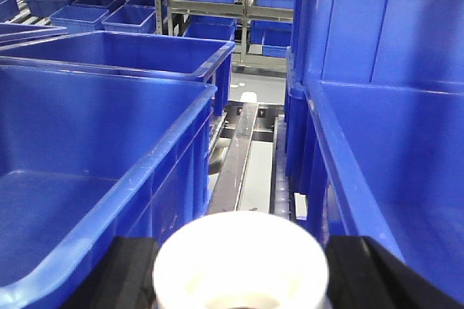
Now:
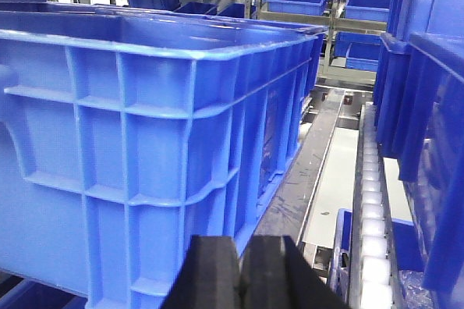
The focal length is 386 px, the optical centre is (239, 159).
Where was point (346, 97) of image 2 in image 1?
[260, 110]
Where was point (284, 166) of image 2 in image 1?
hidden
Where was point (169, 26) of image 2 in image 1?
[55, 75]
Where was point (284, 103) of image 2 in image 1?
[185, 176]
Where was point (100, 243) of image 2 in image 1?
out of view
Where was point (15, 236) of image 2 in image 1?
out of view
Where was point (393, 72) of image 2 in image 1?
[295, 113]
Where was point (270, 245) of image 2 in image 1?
on the gripper
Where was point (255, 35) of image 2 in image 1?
[153, 84]
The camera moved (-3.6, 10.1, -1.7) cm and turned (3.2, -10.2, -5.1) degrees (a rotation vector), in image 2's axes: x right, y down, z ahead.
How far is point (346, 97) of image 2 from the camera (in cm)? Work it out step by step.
In image 1: (260, 110)
Lens distortion: small
With the camera's turn undone = (260, 110) rotated by (-3.2, 10.2, 5.1) degrees = (333, 136)
Shift in y = 136 - 97 = 39 px
Pixels from centre = 136 - 159 = -23 px
Depth = (focal length * move down - pixels from centre * move ahead) / shift = (386 * 10.1 - (-23) * (-1.7)) / 39 = (3898.6 - 39.1) / 39 = 3859.5 / 39 = 99.0 cm
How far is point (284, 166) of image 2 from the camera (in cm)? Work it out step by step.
In image 1: hidden, so can't triangulate
Depth by eye ~ 48.9 cm
